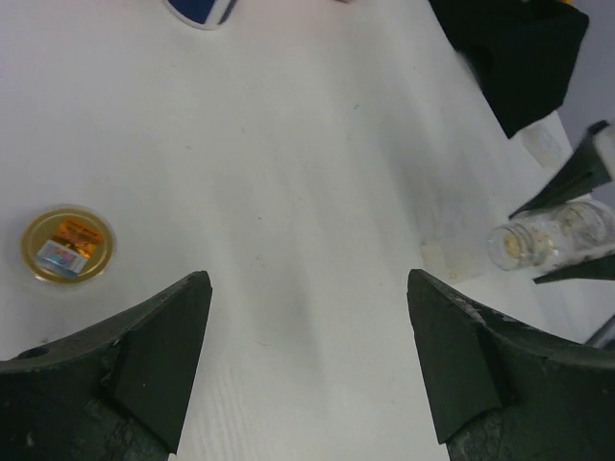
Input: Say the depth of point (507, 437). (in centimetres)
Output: 7.4
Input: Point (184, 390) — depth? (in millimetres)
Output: 118
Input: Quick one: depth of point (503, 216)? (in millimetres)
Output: 431
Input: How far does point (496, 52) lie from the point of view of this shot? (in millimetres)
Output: 455
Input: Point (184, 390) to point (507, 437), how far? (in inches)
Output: 3.6
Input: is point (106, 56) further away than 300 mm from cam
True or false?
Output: False.
